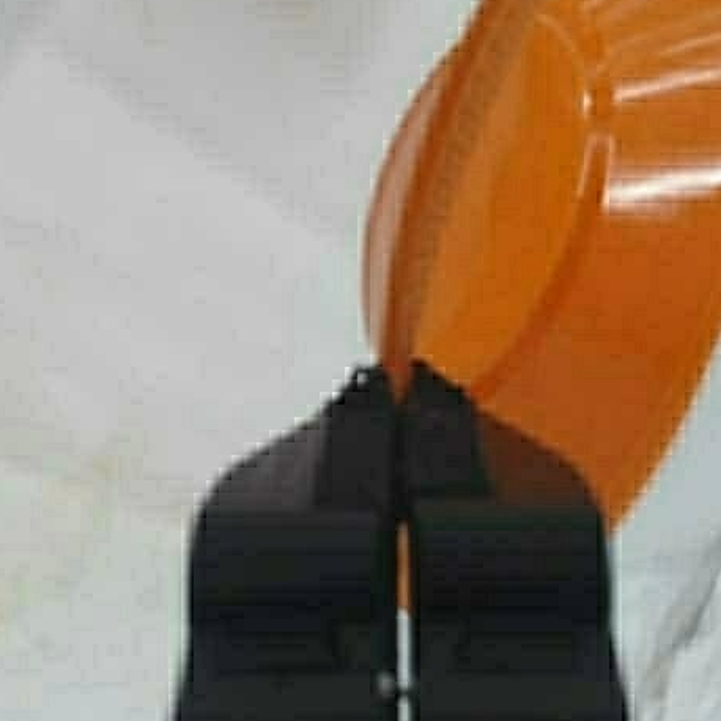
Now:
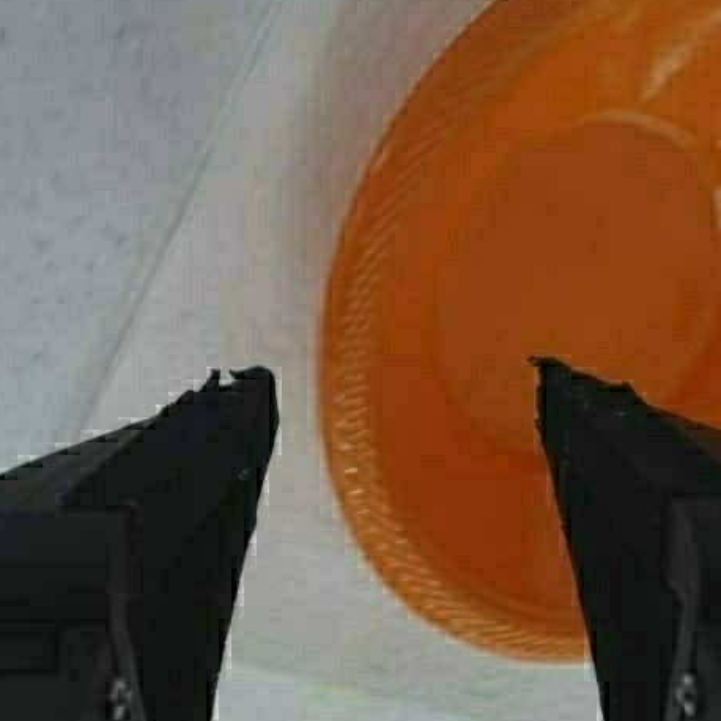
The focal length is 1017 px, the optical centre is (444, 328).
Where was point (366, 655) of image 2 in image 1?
[103, 459]
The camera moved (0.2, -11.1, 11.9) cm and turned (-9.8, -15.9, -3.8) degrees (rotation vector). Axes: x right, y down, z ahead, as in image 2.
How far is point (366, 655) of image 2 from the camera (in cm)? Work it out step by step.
Same point in image 1: (103, 459)
Lens distortion: small
Without the rotation = (103, 459) rotated by (9.8, 15.9, 3.8) degrees = (397, 269)
Shift in y = 269 - 655 = -386 px
Pixels from centre = 269 - 328 = -59 px
Depth = (focal length * move down - pixels from centre * move ahead) / shift = (1017 * (-11.1) - (-59) * 11.9) / (-386) = (-11288.7 - (-702.1)) / (-386) = -10586.6 / (-386) = 27.4 cm
